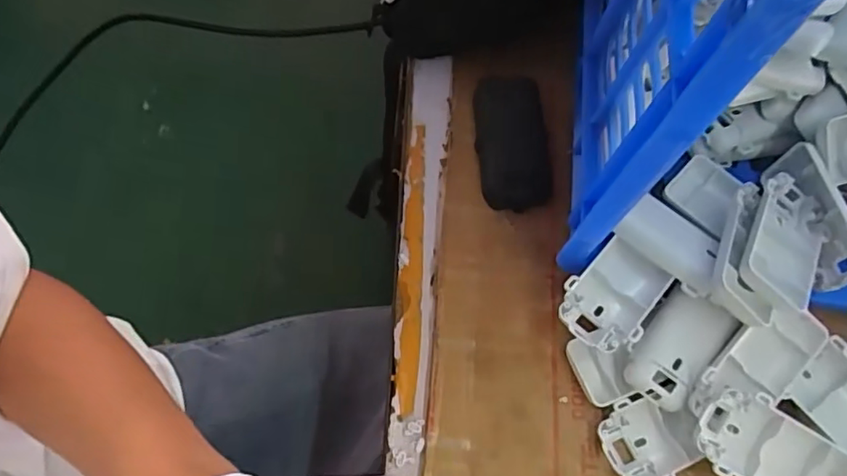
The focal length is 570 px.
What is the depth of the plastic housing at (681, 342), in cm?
36.6
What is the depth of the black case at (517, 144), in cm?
44.4
